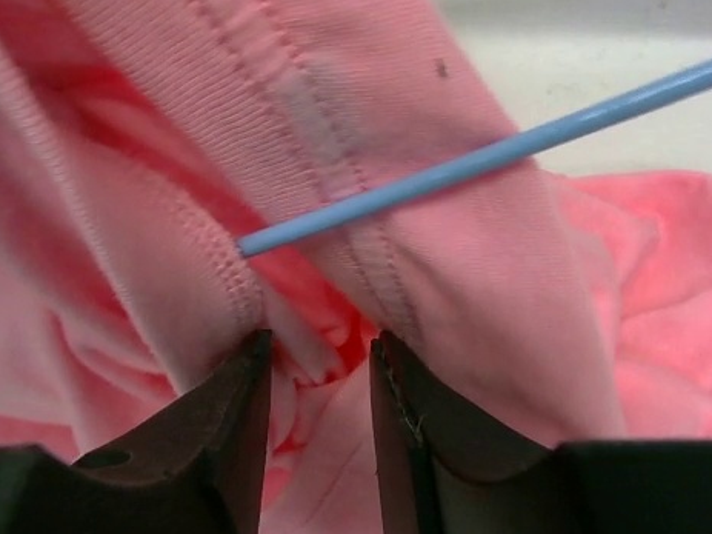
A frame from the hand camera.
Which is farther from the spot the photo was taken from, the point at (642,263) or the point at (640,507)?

point at (642,263)

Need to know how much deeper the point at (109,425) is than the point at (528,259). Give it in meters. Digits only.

0.046

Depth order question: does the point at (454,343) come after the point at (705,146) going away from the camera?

no

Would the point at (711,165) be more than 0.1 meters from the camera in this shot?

yes

